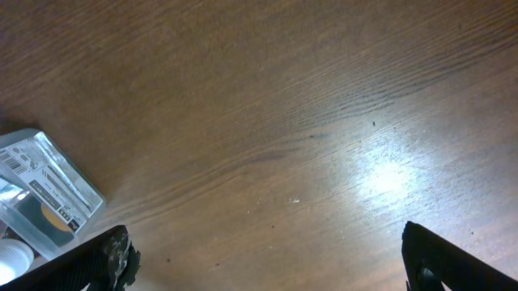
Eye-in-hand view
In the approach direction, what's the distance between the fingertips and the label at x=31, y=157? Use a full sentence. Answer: The remaining forward travel before the fingers are even with the label at x=31, y=157 is 130mm.
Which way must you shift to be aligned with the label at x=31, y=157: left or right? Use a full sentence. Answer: In the photo, the label at x=31, y=157 is found to the left of the gripper.
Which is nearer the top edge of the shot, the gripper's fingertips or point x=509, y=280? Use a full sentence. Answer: The gripper's fingertips are nearer the top of the shot than point x=509, y=280.
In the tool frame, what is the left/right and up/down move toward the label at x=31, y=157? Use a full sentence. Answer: Aligning the claw with the label at x=31, y=157 in the tool frame takes 199mm to the left and 34mm down.
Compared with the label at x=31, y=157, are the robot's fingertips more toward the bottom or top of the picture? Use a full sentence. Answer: The robot's fingertips are nearer the bottom of the picture than the label at x=31, y=157.
